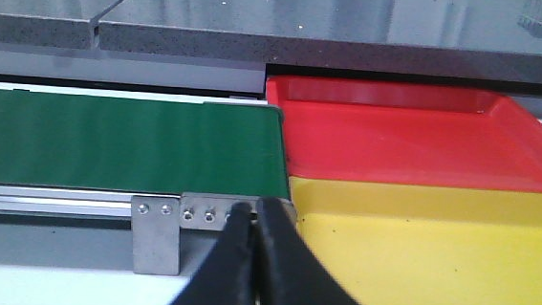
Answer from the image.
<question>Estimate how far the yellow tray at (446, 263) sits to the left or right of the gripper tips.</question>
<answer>right 15.0 centimeters</answer>
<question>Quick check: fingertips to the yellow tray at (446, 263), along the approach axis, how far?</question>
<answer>21.3 centimeters</answer>
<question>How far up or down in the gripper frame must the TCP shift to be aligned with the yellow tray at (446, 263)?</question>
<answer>down 17.6 centimeters</answer>
